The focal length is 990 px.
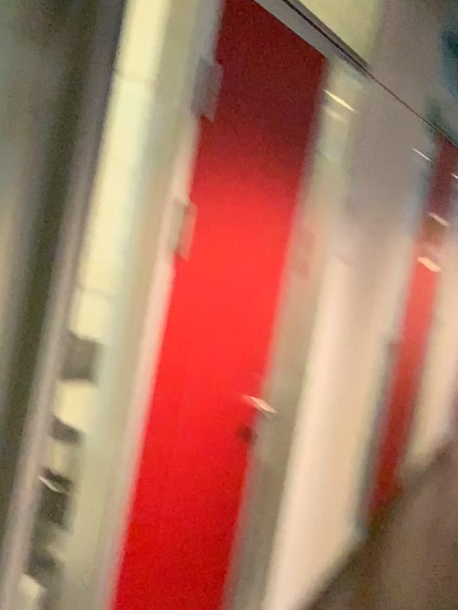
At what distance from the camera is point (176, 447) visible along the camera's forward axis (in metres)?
2.67

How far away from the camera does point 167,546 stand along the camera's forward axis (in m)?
2.76

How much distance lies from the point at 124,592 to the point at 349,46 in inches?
80.2

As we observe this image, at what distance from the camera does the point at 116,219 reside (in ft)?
6.67

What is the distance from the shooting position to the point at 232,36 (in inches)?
95.6

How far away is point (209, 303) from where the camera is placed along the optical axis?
267 cm

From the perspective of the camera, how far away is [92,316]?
205cm

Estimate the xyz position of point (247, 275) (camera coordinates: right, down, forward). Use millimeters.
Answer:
(52, -90, 2984)

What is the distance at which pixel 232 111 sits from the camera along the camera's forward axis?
2511 mm

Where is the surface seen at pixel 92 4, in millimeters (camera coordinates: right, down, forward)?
(-191, -423, 1360)

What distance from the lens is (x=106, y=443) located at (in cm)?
220

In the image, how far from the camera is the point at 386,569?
4734mm

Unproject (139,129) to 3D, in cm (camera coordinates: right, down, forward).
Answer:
(-19, -36, 203)
